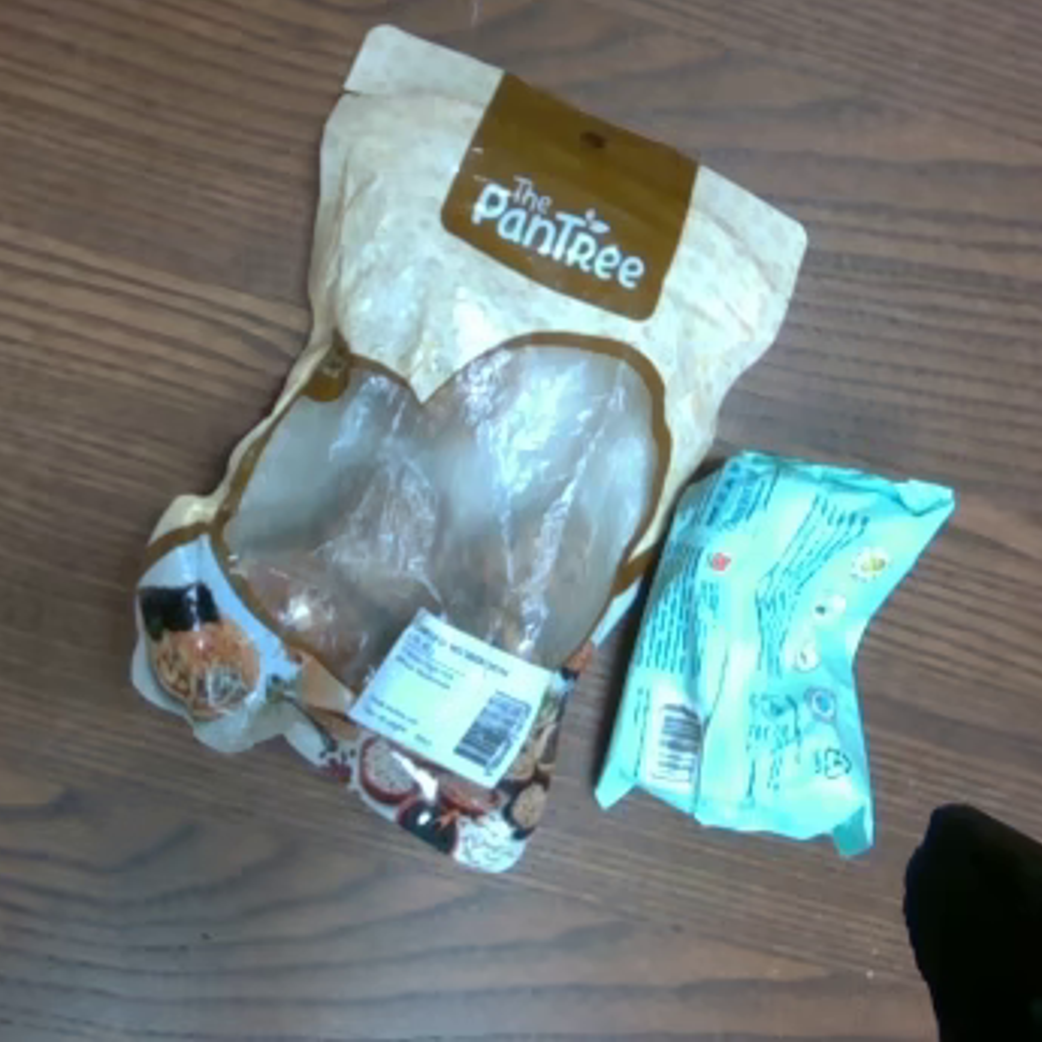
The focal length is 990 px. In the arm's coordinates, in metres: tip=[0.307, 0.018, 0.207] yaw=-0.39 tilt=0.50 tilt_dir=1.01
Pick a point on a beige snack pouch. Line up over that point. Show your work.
Beige snack pouch: at (385, 593)
Where the gripper would land: (373, 643)
Error right in the image ≈ 0.002 m
Error up in the image ≈ 0.015 m
Image right, in the arm's axes = (cos(yaw), sin(yaw)) = (cos(-0.39), sin(-0.39)) = (0.925, -0.380)
Image up, in the arm's axes = (-sin(yaw), cos(yaw)) = (0.380, 0.925)
Move = error right × image right + error up × image up = 0.002 × (0.925, -0.380) + 0.015 × (0.380, 0.925) = (0.008, 0.013) m
New position = tip + move = (0.307, 0.018) + (0.008, 0.013) = (0.315, 0.031) m
Distance to move = √(0.008² + 0.013²) = 0.015 m
Already lined up (within 0.02 m)? 0.015 < 0.02, so yes
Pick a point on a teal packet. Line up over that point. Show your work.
Teal packet: at (801, 539)
Where the gripper would land: (373, 643)
Error right in the image ≈ 0.124 m
Error up in the image ≈ 0.030 m
Image right, in the arm's axes = (cos(yaw), sin(yaw)) = (cos(-0.39), sin(-0.39)) = (0.925, -0.380)
Image up, in the arm's axes = (-sin(yaw), cos(yaw)) = (0.380, 0.925)
Move = error right × image right + error up × image up = 0.124 × (0.925, -0.380) + 0.030 × (0.380, 0.925) = (0.126, -0.019) m
New position = tip + move = (0.307, 0.018) + (0.126, -0.019) = (0.433, -0.001) m
Distance to move = √(0.126² + (-0.019)²) = 0.127 m
Already lined up (within 0.02 m)? 0.127 ≥ 0.02, so no
